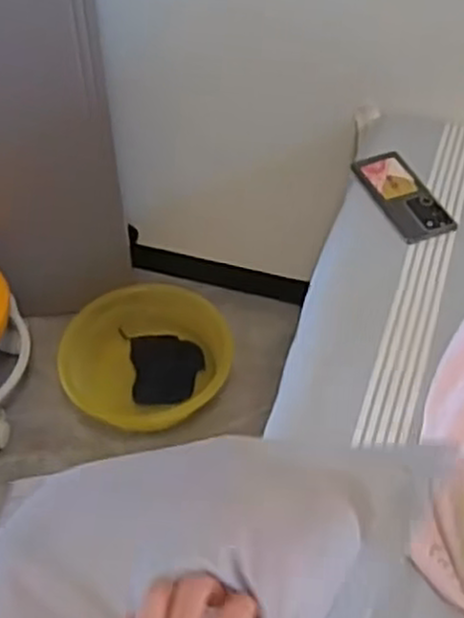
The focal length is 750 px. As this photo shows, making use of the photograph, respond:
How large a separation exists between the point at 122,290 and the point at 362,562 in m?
0.886

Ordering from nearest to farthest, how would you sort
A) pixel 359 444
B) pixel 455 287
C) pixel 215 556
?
pixel 215 556, pixel 359 444, pixel 455 287

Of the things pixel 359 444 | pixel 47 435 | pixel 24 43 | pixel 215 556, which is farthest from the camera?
pixel 47 435

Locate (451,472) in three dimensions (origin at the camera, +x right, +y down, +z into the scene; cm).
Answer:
(19.7, 14.6, 69.1)

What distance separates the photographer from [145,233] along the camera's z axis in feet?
4.876

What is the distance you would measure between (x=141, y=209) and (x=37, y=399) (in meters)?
0.411

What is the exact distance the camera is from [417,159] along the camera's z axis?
1.051 metres

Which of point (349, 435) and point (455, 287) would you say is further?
point (455, 287)

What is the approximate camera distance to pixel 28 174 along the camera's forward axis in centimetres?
123.9

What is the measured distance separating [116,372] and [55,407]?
0.119 meters

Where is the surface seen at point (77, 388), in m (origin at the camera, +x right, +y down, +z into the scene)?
(-0.267, 0.137, 1.323)

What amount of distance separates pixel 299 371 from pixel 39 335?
670 millimetres

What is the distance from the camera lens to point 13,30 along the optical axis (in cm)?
114.2

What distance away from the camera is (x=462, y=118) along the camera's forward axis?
4.470ft

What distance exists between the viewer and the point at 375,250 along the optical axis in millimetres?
927

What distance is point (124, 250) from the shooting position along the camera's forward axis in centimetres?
135.6

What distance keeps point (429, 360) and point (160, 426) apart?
0.602 m

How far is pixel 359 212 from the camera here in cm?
96.2

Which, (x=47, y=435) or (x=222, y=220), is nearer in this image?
(x=47, y=435)

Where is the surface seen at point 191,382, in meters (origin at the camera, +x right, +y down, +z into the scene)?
(-0.070, 0.127, 1.331)

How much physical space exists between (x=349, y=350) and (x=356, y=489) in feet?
0.767

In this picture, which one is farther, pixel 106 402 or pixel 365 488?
pixel 106 402

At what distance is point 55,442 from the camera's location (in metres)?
1.279
